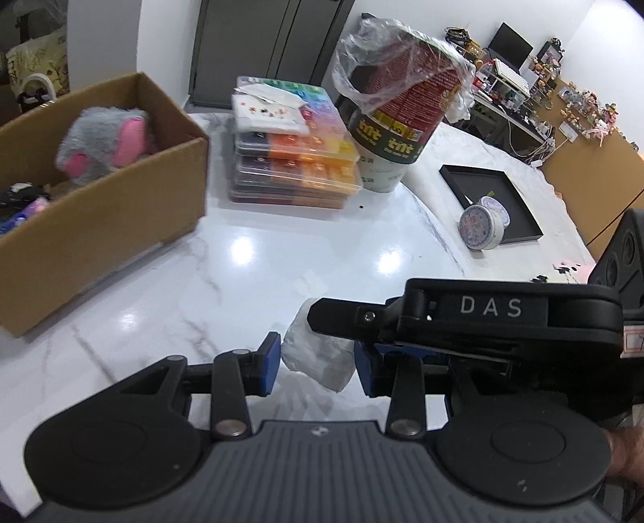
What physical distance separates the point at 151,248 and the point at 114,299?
53 millimetres

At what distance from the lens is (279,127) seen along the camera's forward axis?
0.271 meters

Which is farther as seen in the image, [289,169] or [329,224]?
[329,224]

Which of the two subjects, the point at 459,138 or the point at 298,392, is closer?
the point at 298,392

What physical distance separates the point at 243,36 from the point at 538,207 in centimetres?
183.9

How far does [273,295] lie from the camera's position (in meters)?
0.247

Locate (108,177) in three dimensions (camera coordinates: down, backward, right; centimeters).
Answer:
(-5.4, -13.7, -12.3)

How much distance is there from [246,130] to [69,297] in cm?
21.3

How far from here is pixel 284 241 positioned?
0.283 metres

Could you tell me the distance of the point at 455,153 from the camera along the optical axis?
3.777ft

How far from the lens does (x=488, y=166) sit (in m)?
1.227

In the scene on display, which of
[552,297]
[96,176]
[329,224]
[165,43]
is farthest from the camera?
[165,43]

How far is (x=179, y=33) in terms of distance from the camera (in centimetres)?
88.2

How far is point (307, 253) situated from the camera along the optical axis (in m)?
0.282

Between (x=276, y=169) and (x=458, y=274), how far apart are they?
244 millimetres

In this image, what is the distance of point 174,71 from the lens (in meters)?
1.020

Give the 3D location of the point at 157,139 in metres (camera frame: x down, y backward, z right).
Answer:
(-0.122, -0.235, -0.153)
